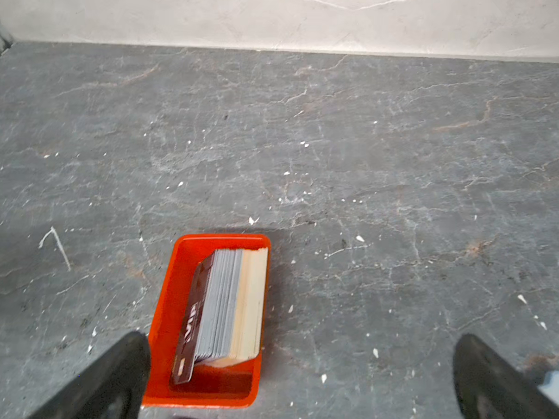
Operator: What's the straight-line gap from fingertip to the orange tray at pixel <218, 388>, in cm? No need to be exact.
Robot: 23
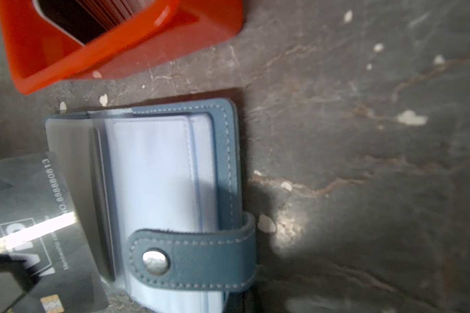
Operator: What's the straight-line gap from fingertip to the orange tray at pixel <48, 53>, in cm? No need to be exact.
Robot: 12
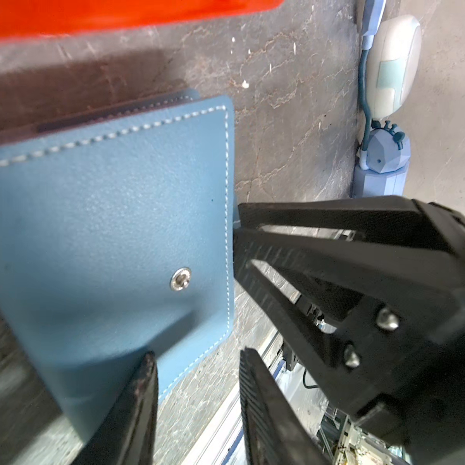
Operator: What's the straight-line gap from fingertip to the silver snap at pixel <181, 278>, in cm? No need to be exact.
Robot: 3
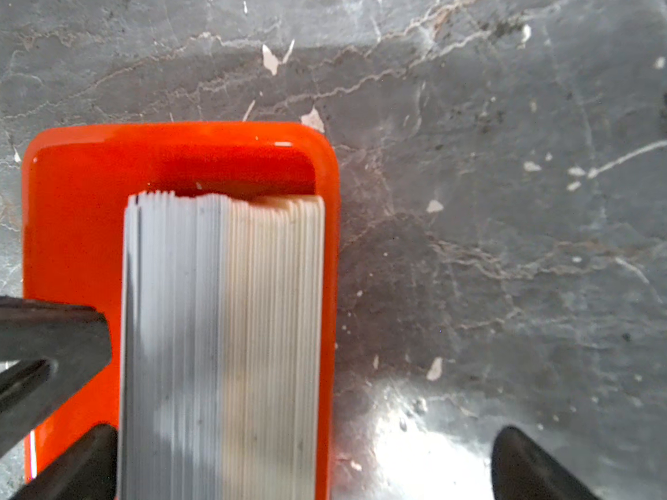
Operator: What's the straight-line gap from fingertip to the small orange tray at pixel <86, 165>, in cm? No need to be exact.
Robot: 10
